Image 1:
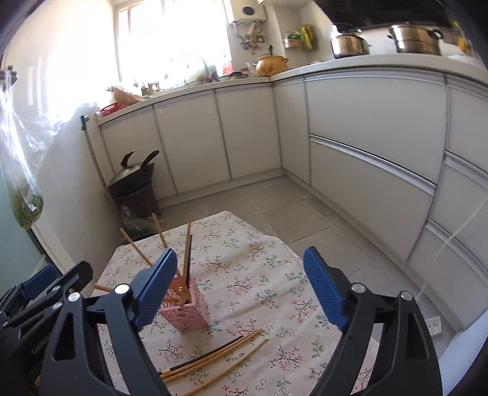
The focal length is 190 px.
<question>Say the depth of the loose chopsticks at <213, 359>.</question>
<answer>roughly 241 millimetres</answer>
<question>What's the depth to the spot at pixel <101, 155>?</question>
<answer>roughly 927 millimetres</answer>
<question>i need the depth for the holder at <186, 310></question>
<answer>roughly 267 millimetres</answer>
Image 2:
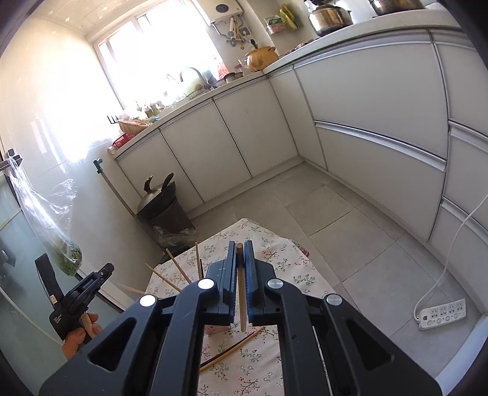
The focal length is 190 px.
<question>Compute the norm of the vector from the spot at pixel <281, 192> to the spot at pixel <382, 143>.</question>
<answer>roughly 791 millimetres</answer>
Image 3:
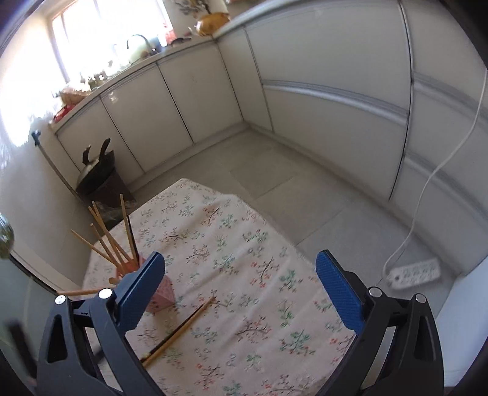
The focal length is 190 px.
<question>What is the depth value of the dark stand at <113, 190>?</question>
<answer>roughly 899 millimetres</answer>
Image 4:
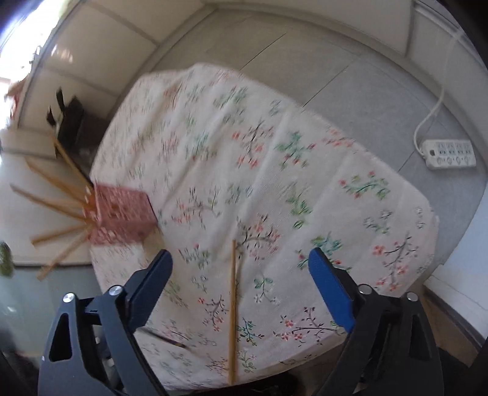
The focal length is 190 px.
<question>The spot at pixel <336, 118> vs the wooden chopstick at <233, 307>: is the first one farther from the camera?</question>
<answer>yes</answer>
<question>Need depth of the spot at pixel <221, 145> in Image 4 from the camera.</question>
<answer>roughly 226 millimetres</answer>
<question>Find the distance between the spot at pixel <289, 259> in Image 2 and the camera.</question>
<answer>roughly 479 millimetres</answer>
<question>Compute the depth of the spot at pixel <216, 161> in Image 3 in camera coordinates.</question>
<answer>roughly 1158 millimetres</answer>
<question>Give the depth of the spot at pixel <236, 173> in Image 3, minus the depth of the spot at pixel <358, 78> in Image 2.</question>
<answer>597 millimetres</answer>
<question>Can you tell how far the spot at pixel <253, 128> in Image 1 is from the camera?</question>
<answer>roughly 1217 millimetres</answer>
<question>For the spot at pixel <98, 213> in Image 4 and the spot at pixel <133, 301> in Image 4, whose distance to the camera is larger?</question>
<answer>the spot at pixel <98, 213> in Image 4</answer>
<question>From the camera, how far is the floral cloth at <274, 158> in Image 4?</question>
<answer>roughly 193 millimetres</answer>
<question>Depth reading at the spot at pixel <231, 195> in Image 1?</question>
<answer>roughly 1324 millimetres</answer>
